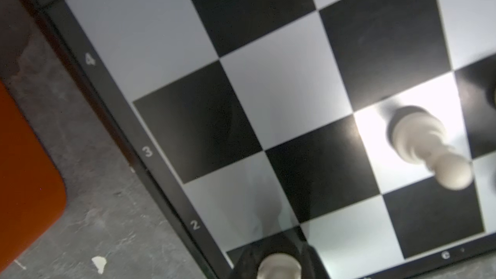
Carrying the white pawn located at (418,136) to the board located at (260,10) means a horizontal move to the left in the frame.
Toward the board located at (260,10), the white pawn must move in the image in this vertical direction: up.
